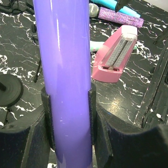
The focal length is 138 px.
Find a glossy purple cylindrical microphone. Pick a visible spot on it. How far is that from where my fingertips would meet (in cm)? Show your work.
Where the fingertips would meet: pixel (72, 101), depth ≈ 14.9 cm
Glossy purple cylindrical microphone: pixel (66, 52), depth ≈ 8.6 cm
Ahead = object depth − fingertip depth = 8.6 − 14.9 = -6.3 cm
Right of the fingertips ≈ -0.3 cm
Down from the fingertips ≈ -3.8 cm
Straight-line distance = √(ahead² + right² + down²) = √((-6.3)² + (-0.3)² + (-3.8)²) = 7.4 cm
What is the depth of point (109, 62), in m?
0.41
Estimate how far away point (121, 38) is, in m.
0.32
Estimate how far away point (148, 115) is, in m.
0.46
